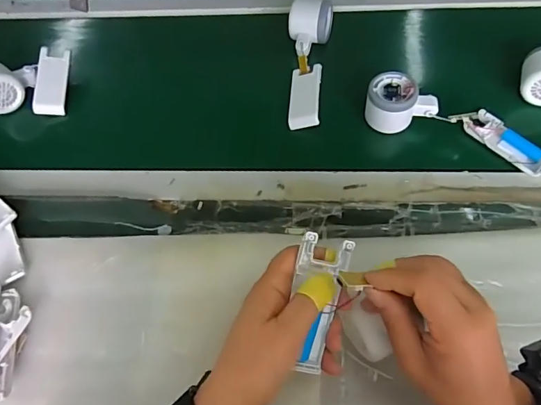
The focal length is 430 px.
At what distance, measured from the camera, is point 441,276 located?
273mm

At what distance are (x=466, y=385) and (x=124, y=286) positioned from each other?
0.33 m

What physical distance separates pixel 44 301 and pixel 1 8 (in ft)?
1.79

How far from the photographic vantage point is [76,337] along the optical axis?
42.9cm

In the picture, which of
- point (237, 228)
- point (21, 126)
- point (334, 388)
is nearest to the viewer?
point (334, 388)

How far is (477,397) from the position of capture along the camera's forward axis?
10.35 inches

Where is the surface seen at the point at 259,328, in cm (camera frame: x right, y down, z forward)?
(-0.7, 8.4, 28.5)

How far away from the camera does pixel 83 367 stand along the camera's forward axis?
1.360 ft

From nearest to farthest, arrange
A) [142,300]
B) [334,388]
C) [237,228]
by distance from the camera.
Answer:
[334,388]
[142,300]
[237,228]

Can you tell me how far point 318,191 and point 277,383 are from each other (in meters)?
0.25

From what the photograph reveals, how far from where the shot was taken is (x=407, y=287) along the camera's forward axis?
0.27 metres

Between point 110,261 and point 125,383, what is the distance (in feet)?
0.41

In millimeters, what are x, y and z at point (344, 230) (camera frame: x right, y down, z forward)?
(81, 31, 459)

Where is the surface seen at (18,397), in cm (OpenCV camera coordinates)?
(-23.4, 18.2, 40.9)

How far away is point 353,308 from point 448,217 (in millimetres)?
192

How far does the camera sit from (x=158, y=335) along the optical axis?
414mm

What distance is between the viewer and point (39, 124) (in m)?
0.64

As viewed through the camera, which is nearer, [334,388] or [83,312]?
[334,388]

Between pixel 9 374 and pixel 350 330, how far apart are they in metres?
0.32

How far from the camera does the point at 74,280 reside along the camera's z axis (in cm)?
45.4

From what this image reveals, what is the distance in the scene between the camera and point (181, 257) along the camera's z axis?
45.0 cm

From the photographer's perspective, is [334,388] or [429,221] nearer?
[334,388]
